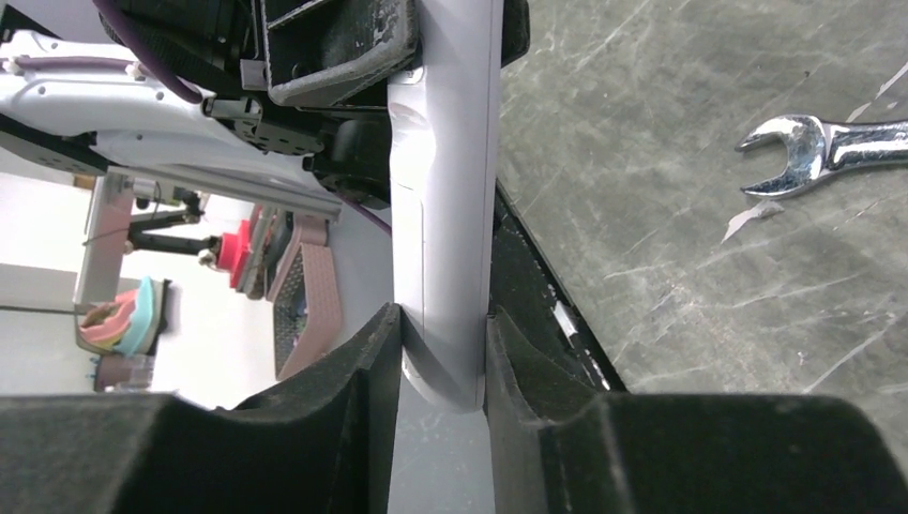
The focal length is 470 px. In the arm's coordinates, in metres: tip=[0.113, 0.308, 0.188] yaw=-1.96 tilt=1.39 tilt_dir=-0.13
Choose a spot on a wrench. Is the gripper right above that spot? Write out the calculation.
Wrench: pixel (833, 149)
Where the gripper would land: (727, 364)
Offset right in the image ≈ 0.074 m
Offset up in the image ≈ 0.089 m
Image right, in the arm's axes = (cos(yaw), sin(yaw)) = (cos(-1.96), sin(-1.96)) = (-0.379, -0.925)
Image up, in the arm's axes = (-sin(yaw), cos(yaw)) = (0.925, -0.379)
Move = offset right × image right + offset up × image up = 0.074 × (-0.379, -0.925) + 0.089 × (0.925, -0.379) = (0.054, -0.102) m
New position = tip + move = (0.113, 0.308) + (0.054, -0.102) = (0.167, 0.206) m
Distance to move = √(0.054² + (-0.102)²) = 0.115 m
Lined up (within 0.02 m)? 0.115 ≥ 0.02, so no
